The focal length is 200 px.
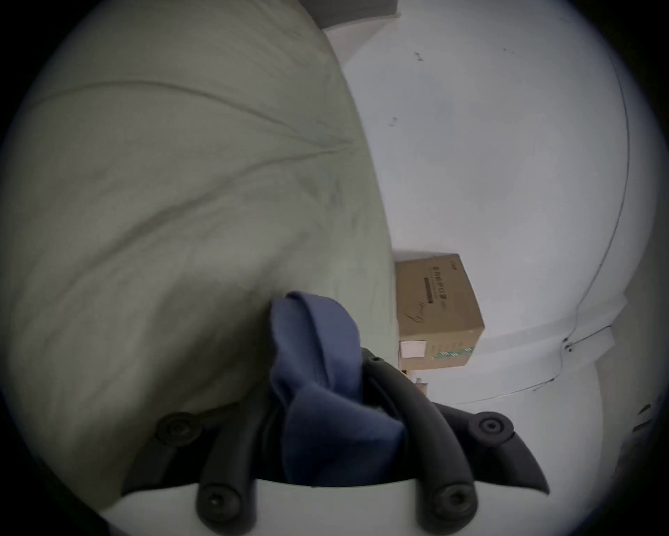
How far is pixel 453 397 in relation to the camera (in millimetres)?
2268

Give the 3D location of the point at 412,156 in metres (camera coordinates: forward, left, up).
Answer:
(0.891, -0.412, 0.596)

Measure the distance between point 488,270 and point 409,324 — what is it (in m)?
0.903

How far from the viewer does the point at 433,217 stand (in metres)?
1.111

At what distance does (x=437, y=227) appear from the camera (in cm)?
115.1

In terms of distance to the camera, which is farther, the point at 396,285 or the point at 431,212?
the point at 396,285

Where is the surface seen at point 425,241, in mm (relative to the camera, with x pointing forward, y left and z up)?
(1244, -612, 184)

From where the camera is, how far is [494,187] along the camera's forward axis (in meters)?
0.868

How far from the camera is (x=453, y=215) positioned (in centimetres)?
106.7

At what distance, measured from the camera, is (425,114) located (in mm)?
722

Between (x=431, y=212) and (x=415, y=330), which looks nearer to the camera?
(x=415, y=330)

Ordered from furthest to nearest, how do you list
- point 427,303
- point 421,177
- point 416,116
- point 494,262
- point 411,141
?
point 494,262
point 427,303
point 421,177
point 411,141
point 416,116

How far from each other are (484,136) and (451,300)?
951 millimetres

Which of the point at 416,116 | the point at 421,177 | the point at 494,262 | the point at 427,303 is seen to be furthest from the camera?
the point at 494,262

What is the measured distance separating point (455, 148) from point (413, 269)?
2.686 feet

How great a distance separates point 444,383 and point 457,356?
194.5 cm

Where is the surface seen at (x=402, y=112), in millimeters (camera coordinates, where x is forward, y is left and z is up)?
(741, -332, 771)

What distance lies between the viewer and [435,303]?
3.423 ft

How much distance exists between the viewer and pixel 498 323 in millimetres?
1680

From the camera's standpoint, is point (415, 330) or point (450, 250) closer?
point (415, 330)

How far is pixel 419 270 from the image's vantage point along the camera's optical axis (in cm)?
126.8

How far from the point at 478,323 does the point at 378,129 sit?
3.700 ft

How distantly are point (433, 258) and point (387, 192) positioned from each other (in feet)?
1.963
